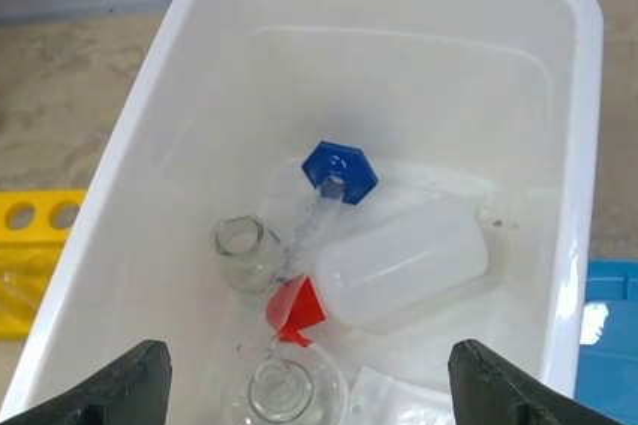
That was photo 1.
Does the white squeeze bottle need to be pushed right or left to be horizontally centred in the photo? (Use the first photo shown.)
Left.
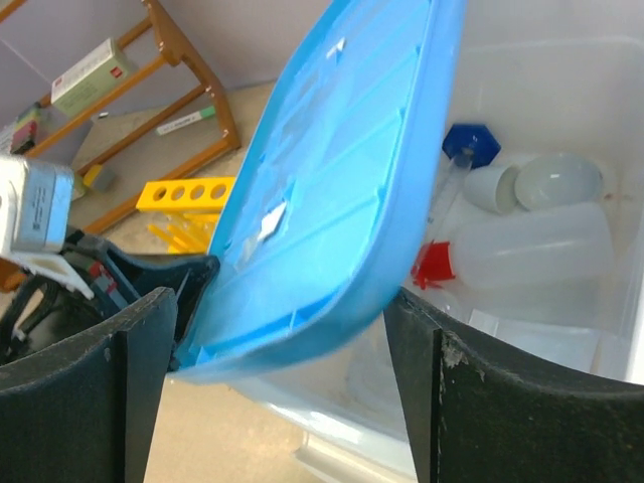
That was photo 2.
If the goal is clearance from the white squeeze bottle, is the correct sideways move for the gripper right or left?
Left.
